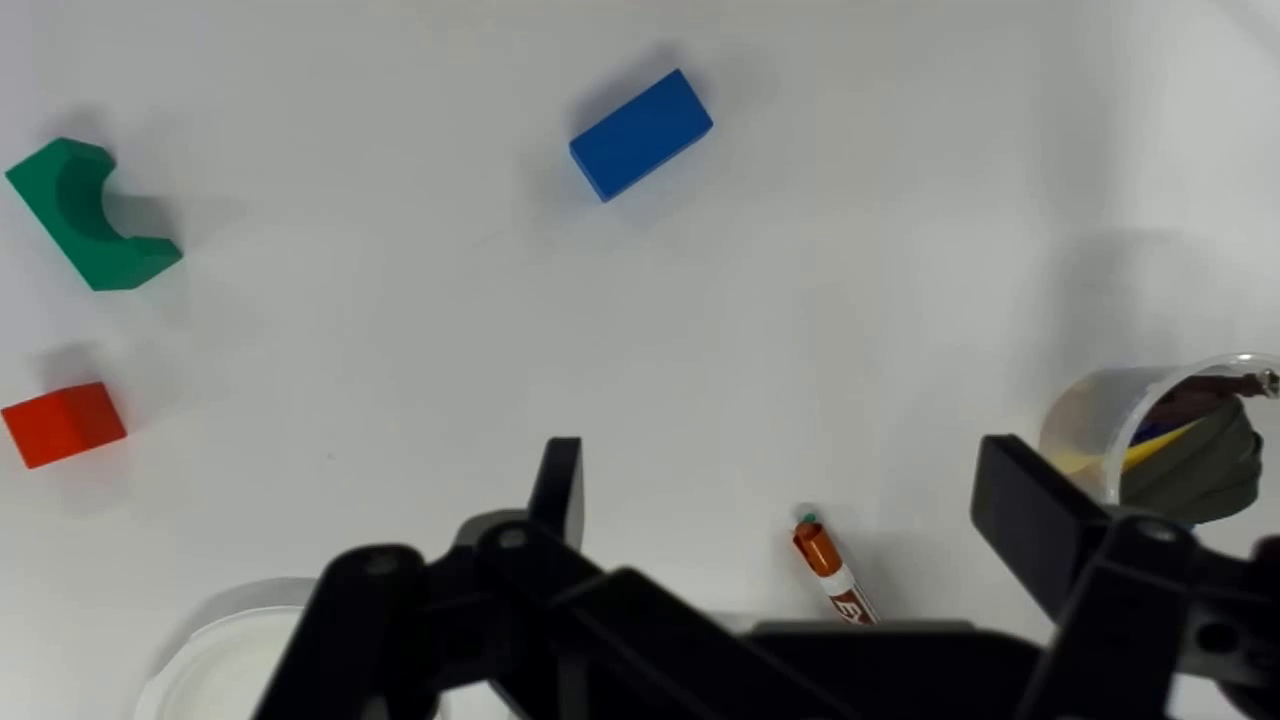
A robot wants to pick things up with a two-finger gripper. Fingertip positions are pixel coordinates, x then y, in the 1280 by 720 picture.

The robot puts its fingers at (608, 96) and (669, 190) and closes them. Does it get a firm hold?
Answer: Yes

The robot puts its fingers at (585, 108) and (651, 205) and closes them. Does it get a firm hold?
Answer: Yes

